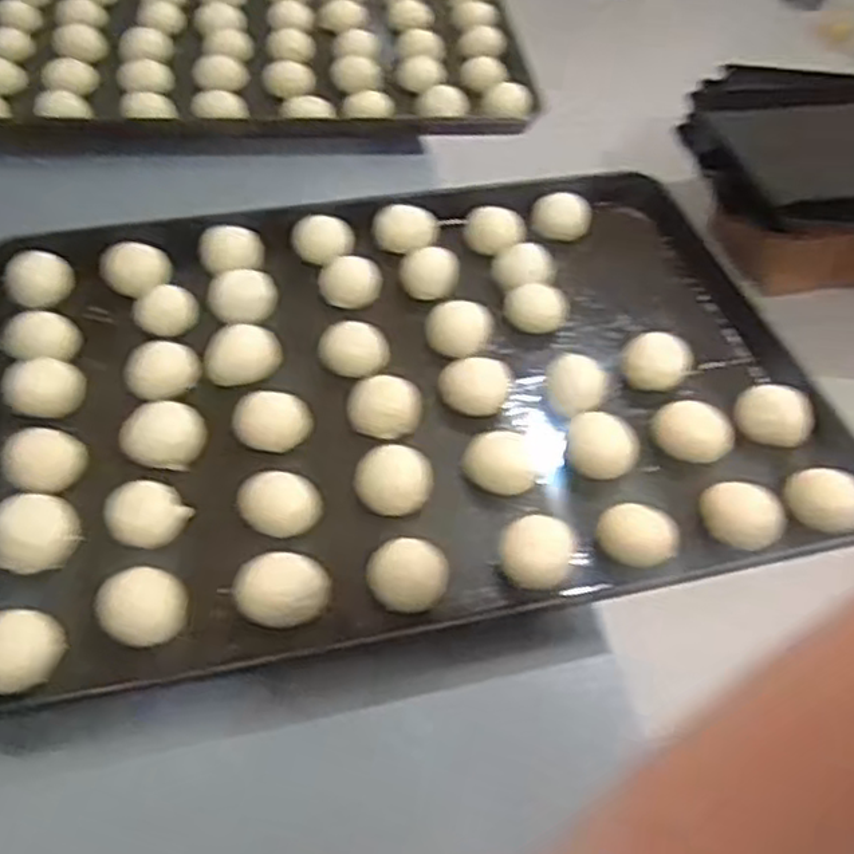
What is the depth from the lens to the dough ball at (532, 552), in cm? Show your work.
Edges: (498, 552), (576, 552)
Physical span across the view ~ 4.9 cm
Span in pixels = 576 - 498 = 78 px
Focal length ~ 890 px
Distance = focal length * physical span / span in pixels = 890 * 4.9 / 78 = 55.9 cm
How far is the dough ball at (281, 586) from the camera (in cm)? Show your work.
Edges: (232, 590), (330, 590)
Physical span across the view ~ 5.9 cm
Span in pixels = 330 - 232 = 98 px
Distance = focal length * physical span / span in pixels = 890 * 5.9 / 98 = 53.6 cm
